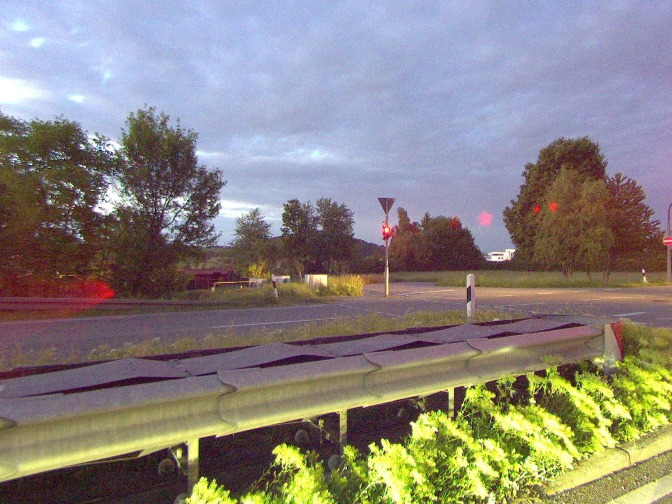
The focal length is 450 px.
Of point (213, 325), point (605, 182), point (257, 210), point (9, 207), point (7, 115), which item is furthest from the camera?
point (257, 210)

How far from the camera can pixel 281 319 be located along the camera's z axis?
38.5 ft

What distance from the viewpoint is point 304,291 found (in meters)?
18.5

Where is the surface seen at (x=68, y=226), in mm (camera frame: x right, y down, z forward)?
(-9326, -873, 15497)

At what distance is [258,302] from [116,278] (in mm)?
5341

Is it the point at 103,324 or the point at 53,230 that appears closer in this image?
the point at 103,324

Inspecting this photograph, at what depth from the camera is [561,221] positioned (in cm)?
3368

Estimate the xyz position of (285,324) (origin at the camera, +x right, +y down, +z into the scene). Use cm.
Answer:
(-118, 164, 1051)

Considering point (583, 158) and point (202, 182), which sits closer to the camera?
point (202, 182)

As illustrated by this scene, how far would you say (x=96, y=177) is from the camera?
14.8m

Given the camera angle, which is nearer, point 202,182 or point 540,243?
point 202,182

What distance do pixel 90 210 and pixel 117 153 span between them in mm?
2366

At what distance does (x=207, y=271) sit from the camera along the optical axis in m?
63.0

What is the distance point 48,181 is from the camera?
45.3 ft

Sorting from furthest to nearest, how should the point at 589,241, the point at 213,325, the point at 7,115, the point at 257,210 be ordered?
the point at 257,210 > the point at 589,241 > the point at 7,115 > the point at 213,325

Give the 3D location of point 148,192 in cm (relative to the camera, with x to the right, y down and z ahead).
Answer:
(-683, -209, 1630)

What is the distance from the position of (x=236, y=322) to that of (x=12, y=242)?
9.75 meters

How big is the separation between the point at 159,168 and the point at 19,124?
14.3 ft

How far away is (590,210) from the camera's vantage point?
3278 cm

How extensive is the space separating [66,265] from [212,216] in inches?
216

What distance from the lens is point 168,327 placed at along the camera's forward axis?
10246 millimetres

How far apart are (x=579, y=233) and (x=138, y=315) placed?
105ft

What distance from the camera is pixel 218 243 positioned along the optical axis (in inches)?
740
